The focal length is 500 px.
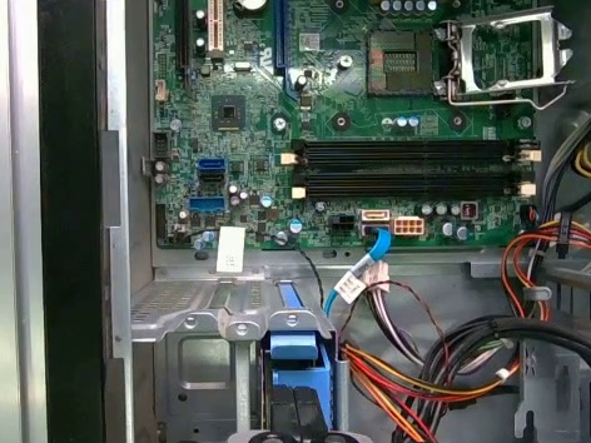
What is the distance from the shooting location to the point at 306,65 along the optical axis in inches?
12.44

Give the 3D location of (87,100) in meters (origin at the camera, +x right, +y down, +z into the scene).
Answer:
(-0.067, -0.039, 0.155)

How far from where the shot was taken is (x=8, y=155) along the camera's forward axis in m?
0.320

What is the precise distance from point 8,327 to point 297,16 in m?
0.283

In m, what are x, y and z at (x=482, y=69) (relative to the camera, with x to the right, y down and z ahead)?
(0.120, -0.098, 0.325)

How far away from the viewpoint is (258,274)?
31.9 cm

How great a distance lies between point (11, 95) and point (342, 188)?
9.03 inches

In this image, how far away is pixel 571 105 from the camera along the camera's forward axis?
0.339 m

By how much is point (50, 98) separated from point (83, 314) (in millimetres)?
71

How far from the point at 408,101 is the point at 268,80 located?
0.298 feet

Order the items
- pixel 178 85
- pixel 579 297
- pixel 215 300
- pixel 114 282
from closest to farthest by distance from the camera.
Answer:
pixel 114 282 → pixel 215 300 → pixel 579 297 → pixel 178 85

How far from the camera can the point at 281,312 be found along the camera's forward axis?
177 millimetres

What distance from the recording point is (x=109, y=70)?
160mm

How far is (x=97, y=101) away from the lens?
155mm

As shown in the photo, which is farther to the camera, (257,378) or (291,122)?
(291,122)

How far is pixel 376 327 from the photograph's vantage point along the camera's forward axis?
332mm

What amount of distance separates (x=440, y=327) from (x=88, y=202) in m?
0.258

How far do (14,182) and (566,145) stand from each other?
0.361 m

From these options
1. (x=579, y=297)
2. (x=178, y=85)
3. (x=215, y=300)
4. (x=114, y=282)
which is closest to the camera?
(x=114, y=282)

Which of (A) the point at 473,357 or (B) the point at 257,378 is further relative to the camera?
(A) the point at 473,357

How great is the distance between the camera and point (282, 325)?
0.577 ft

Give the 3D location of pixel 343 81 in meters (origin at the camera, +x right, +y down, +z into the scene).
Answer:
(0.030, -0.089, 0.318)
